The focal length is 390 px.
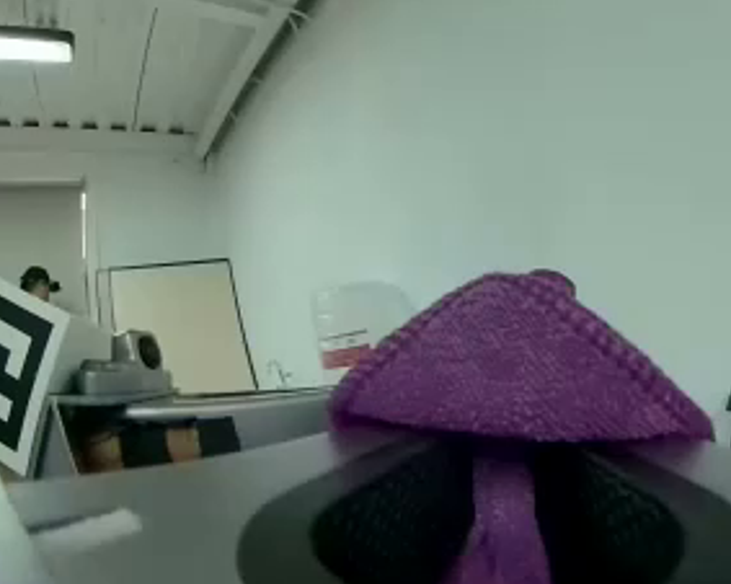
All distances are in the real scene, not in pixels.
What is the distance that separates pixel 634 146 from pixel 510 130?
355mm

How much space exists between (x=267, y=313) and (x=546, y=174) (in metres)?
2.316

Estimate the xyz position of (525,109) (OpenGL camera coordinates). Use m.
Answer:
(0.381, 0.462, -0.858)

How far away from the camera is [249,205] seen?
114.02 inches

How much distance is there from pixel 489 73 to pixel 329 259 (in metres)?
1.168

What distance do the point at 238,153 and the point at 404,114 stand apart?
2.116 metres

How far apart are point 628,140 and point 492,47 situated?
506 mm

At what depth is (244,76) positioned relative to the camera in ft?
8.093

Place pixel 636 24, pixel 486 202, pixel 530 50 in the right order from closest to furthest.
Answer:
pixel 636 24 → pixel 530 50 → pixel 486 202

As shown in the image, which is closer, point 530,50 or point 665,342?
point 665,342

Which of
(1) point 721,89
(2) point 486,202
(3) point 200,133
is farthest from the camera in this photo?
(3) point 200,133

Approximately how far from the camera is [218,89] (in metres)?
2.991

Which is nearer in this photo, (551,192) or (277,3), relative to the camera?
(551,192)

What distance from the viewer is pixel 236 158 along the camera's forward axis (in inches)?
123.10

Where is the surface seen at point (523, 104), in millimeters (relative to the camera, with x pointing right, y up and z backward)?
(376, 478, -863)

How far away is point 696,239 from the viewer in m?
0.564

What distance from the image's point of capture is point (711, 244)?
53.9 cm

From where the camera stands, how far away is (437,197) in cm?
120.1

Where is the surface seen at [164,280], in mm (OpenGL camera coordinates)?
(-1749, 59, -3541)

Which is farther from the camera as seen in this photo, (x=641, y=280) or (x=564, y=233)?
(x=564, y=233)

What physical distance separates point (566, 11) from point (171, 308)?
141.87 inches

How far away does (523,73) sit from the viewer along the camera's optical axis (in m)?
0.844

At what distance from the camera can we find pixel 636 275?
2.263 ft
